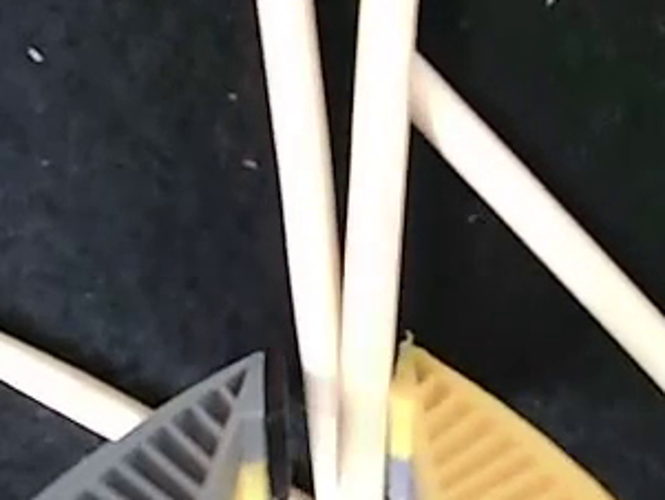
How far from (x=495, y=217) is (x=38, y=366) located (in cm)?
5.9

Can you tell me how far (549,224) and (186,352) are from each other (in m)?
0.046

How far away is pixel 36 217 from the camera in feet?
0.395

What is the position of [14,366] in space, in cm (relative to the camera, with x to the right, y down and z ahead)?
(-4.0, 1.4, 12.5)

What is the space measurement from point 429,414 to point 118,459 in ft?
0.109

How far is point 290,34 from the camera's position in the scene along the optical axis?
0.356 ft

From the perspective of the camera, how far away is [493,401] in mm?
111

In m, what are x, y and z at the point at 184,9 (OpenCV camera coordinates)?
(-0.016, -0.027, 0.111)

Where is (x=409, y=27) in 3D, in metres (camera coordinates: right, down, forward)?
(0.008, -0.024, 0.107)

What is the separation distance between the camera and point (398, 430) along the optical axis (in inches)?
4.43

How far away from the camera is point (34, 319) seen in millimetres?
124

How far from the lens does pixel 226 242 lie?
11.9 centimetres

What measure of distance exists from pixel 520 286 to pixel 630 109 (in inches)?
0.93

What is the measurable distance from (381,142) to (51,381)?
52 mm

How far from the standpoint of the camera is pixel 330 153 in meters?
0.114

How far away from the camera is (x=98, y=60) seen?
0.114 metres

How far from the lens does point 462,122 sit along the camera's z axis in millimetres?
111
